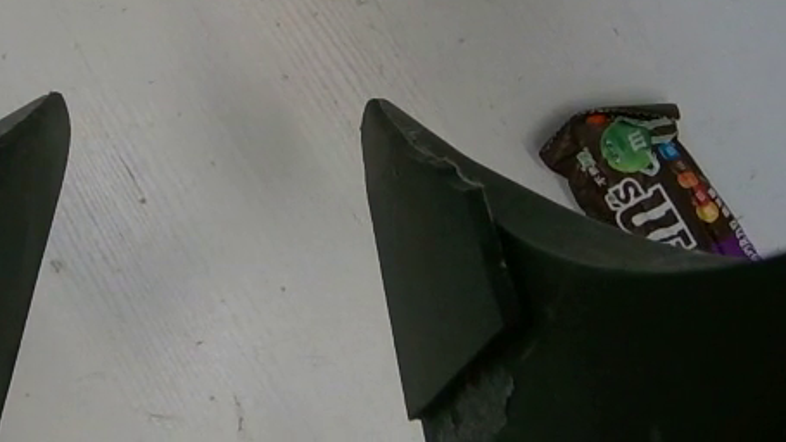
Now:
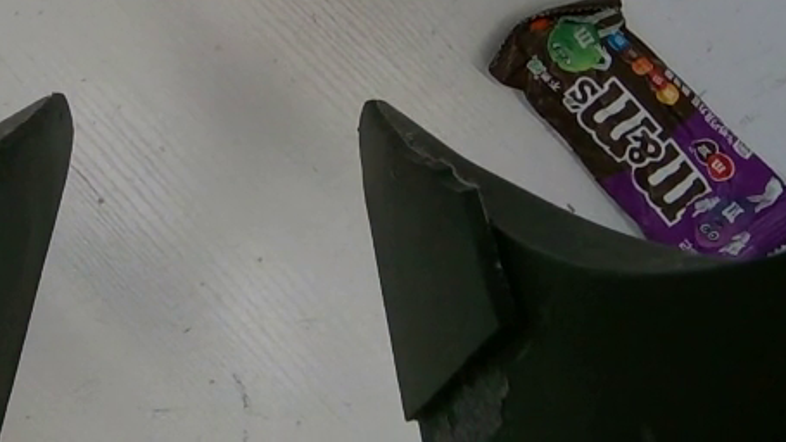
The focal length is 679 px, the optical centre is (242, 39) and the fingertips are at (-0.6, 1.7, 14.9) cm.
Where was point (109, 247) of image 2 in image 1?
[141, 247]
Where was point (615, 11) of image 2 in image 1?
[671, 122]
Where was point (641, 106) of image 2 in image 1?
[680, 217]
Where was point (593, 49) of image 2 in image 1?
[644, 153]
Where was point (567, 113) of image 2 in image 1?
[607, 209]
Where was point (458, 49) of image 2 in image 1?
[512, 127]
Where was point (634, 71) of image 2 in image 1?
[679, 183]
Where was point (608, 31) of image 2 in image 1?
[661, 140]
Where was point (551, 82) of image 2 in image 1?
[597, 176]
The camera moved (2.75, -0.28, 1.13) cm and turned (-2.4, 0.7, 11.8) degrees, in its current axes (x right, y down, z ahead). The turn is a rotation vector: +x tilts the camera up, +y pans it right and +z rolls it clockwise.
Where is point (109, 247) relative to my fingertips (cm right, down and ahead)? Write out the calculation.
Same point in image 1: (141, 247)
Lens distortion: small
With the camera's turn undone = (141, 247) rotated by (2.4, -0.7, -11.8) degrees = (175, 234)
Shift in x = 175 - 109 = 66 px
Pixels from centre = 175 - 242 = -67 px
Depth = (focal length * move right - pixels from centre * move ahead) / shift = (679 * 2.75 - (-67) * 1.13) / 66 = (1867.25 - (-75.71)) / 66 = 1942.96 / 66 = 29.4 cm
Right of the camera = (x - centre x) * depth / focal length = (109 - 242) * 29.4 / 679 = -5.8 cm
Down from the camera = (y - centre y) * depth / focal length = (247 - 39) * 29.4 / 679 = 9.0 cm
Offset = (right, down, depth) - fingertips = (-5.8, 9.0, 29.4) - (-0.6, 1.7, 14.9) = (-5.2, 7.3, 14.5) cm
Between the fingers? no
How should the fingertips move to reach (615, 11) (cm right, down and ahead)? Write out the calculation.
Same point in image 1: (671, 122)
Lens distortion: small
With the camera's turn undone = (671, 122) rotated by (2.4, -0.7, -11.8) degrees = (664, 5)
Shift in x = 664 - 615 = 49 px
Pixels from centre = 664 - 242 = 422 px
Depth = (focal length * move right - pixels from centre * move ahead) / shift = (679 * 2.75 - 422 * 1.13) / 49 = (1867.25 - 476.86) / 49 = 1390.39 / 49 = 28.4 cm
Right of the camera ≈ 15.8 cm
Down from the camera ≈ -1.2 cm
Offset = (right, down, depth) - fingertips = (15.8, -1.2, 28.4) - (-0.6, 1.7, 14.9) = (16.4, -2.9, 13.5) cm
Between the fingers? no
